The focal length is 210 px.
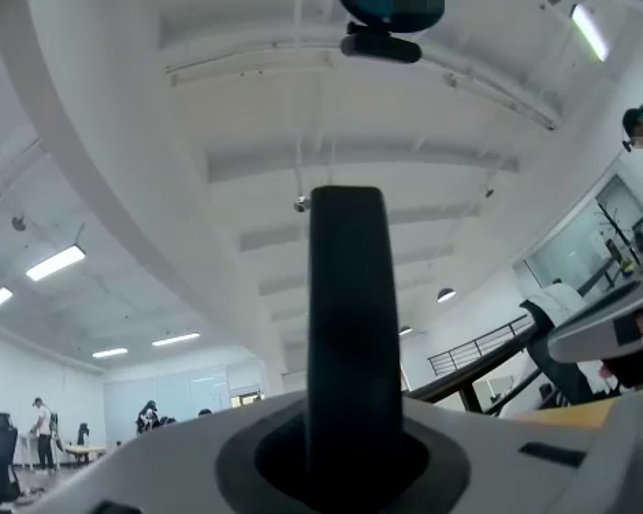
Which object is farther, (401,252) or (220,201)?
(401,252)

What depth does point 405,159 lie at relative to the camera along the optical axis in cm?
264.5

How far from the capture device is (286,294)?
4.788 m

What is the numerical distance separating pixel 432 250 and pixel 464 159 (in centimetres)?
266.2

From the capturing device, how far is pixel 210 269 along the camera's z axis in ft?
6.913

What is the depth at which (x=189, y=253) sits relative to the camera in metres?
1.672

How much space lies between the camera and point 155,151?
1251 millimetres

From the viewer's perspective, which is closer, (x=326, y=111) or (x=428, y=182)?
(x=326, y=111)

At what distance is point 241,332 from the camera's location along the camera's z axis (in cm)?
272.2

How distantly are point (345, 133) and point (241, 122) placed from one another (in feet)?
3.895

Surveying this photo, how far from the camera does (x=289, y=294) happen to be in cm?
483.1

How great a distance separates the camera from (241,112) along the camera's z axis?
188.0 centimetres

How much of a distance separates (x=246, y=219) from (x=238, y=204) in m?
0.335

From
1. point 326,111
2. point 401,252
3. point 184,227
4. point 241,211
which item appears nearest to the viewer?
point 184,227

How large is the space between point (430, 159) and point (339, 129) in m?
1.434

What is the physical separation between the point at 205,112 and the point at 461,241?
5911 mm

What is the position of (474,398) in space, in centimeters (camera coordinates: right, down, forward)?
(62.6, 56.3, 59.9)

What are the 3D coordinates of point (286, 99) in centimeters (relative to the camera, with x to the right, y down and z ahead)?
(-36.4, -163.1, 188.9)

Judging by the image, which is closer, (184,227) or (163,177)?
(163,177)

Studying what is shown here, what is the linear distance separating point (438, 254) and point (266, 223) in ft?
14.457

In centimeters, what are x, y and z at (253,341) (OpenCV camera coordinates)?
(-116.5, 140.7, 323.6)

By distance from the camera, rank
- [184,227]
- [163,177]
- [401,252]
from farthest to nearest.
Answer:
[401,252]
[184,227]
[163,177]

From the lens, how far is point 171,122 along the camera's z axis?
148.1cm
